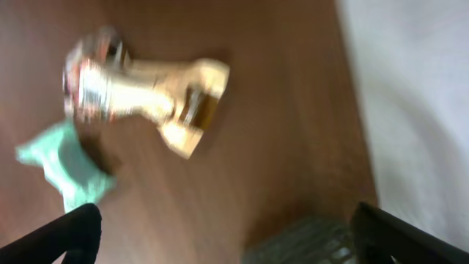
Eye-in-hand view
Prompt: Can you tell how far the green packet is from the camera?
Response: 306 millimeters

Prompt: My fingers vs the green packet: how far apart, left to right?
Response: Left by 236 millimeters

